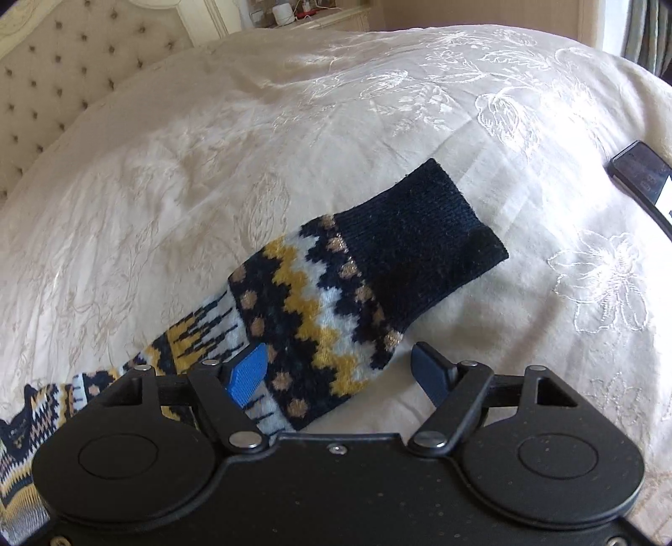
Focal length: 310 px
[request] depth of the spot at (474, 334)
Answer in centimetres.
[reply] 12.9 centimetres
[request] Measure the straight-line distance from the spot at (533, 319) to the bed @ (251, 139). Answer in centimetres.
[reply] 31.4 centimetres
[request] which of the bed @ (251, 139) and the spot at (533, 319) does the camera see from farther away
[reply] the bed @ (251, 139)
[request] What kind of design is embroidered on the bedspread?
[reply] A floral design
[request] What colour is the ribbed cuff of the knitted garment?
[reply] The ribbed cuff is dark navy blue.
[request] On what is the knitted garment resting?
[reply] The knitted garment is resting on the bed.
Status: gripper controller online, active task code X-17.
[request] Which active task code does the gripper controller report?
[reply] Task code X-17
